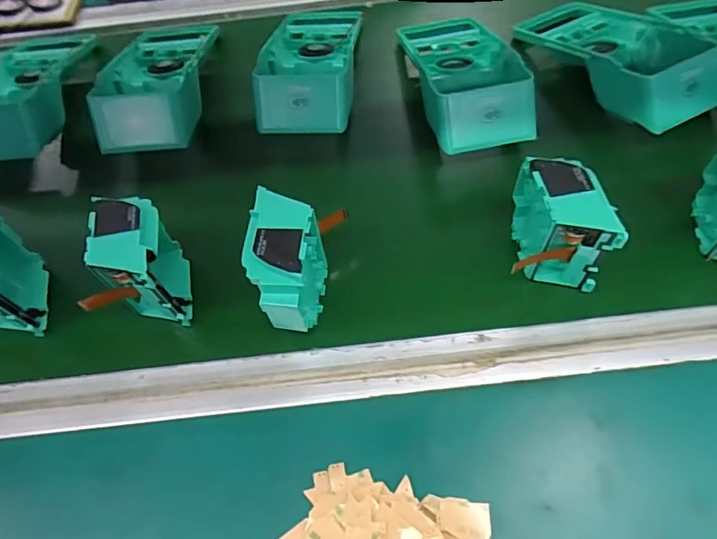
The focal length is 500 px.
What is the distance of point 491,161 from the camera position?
43.1cm

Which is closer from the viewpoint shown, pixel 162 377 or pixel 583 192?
pixel 583 192

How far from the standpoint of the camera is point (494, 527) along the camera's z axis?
0.28 metres

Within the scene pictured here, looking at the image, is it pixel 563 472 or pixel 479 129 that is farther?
pixel 479 129

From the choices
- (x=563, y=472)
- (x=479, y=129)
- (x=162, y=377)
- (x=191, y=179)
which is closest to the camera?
(x=563, y=472)

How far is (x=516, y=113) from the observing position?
1.310 ft

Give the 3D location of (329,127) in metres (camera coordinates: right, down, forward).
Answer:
(-0.024, -0.120, 0.429)

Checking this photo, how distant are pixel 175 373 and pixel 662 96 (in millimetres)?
418

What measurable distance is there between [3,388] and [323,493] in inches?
9.40

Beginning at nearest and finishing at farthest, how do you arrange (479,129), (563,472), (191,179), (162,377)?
(563,472)
(162,377)
(479,129)
(191,179)

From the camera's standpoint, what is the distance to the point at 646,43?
1.472ft

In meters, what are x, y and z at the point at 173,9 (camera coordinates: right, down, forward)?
(-0.207, -0.291, 0.574)

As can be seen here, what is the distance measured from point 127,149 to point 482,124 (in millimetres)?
301

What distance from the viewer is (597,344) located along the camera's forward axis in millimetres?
331

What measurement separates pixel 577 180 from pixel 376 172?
0.17 meters

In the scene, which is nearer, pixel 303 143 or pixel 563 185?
pixel 563 185

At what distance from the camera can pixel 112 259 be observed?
0.31 m

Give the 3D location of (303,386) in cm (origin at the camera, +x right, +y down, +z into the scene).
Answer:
(-3.7, 7.8, 33.3)

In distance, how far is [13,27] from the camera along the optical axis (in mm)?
560

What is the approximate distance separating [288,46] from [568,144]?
28.3 cm

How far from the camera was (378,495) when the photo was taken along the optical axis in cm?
29.0

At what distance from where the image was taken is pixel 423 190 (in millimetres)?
417

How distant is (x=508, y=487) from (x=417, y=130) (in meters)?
0.30
